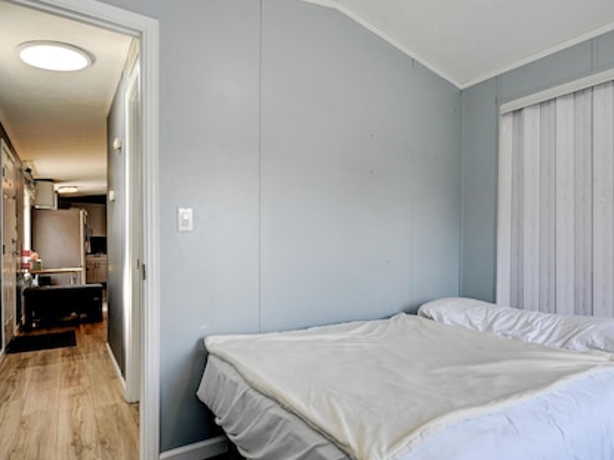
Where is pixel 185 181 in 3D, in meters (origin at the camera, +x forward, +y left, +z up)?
(2.12, 0.64, 0.25)

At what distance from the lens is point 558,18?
2.54 m

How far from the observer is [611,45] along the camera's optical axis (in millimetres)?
2524

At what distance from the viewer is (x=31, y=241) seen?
6943 mm

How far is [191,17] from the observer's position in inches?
86.1

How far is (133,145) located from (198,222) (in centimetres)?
120

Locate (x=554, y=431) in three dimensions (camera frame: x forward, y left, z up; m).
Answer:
(1.17, -0.75, -0.62)

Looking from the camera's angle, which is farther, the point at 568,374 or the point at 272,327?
the point at 272,327

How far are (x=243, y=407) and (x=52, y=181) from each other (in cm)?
817

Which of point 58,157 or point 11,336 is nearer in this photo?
point 11,336

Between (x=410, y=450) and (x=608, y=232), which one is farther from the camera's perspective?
(x=608, y=232)

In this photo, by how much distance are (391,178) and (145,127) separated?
67.4 inches

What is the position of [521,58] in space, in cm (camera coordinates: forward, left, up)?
(297, -157, 124)

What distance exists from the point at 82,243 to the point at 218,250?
20.9 feet

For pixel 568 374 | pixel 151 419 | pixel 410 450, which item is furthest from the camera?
pixel 151 419

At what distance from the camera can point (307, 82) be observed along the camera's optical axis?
2570 mm

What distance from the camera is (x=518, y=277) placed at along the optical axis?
9.89ft

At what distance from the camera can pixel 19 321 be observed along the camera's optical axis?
5.26 metres

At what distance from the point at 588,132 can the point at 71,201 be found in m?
12.1

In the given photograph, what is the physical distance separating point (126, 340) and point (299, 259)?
1527mm

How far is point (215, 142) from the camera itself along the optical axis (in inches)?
87.4

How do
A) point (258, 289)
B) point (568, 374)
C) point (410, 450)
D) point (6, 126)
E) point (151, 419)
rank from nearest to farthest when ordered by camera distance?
point (410, 450) < point (568, 374) < point (151, 419) < point (258, 289) < point (6, 126)

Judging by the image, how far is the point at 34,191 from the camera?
732 centimetres
